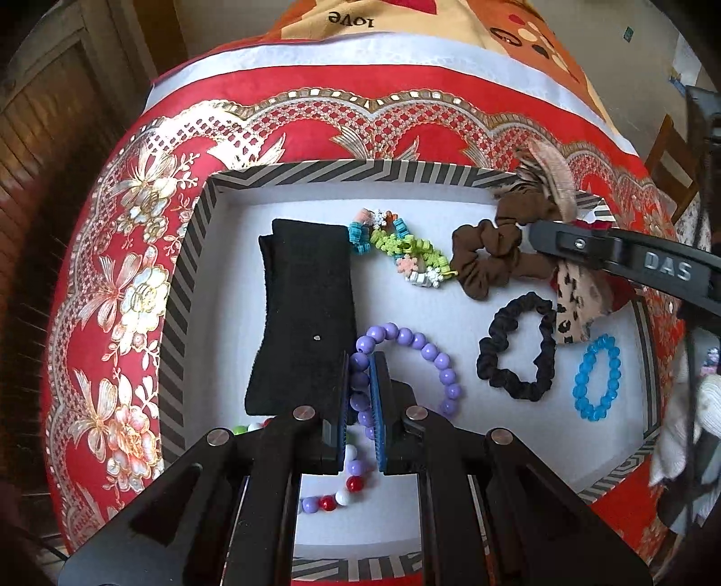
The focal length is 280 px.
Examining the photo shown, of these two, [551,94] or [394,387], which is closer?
[394,387]

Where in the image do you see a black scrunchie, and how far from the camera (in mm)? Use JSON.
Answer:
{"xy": [518, 347], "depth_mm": 156}

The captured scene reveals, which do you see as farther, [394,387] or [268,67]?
[268,67]

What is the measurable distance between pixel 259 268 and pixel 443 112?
201 mm

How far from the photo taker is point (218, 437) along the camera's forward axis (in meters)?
0.067

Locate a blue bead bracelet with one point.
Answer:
[595, 379]

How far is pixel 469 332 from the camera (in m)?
0.159

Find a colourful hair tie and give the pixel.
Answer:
(397,253)

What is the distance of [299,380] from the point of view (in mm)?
121

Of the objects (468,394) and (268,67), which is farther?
(268,67)

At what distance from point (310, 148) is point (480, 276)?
0.157 metres

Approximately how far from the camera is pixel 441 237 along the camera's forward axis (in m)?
0.182

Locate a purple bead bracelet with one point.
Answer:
(428, 350)

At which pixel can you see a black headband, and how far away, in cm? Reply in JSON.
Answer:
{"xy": [307, 316], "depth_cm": 13.0}

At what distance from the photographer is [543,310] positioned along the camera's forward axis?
15.3cm

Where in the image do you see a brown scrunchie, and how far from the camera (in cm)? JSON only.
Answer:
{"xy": [482, 266], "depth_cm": 15.4}

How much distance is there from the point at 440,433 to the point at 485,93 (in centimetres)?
29.1

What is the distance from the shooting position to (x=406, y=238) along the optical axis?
16.3 centimetres

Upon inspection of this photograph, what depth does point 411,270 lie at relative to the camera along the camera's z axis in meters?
0.163

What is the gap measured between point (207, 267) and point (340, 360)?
4.10 inches

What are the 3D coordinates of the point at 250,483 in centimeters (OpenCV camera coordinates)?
(-2.5, 4.4, 5.1)

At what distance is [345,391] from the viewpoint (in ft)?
0.308

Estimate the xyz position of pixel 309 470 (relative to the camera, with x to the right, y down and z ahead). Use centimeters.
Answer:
(-1.3, 5.0, 6.7)
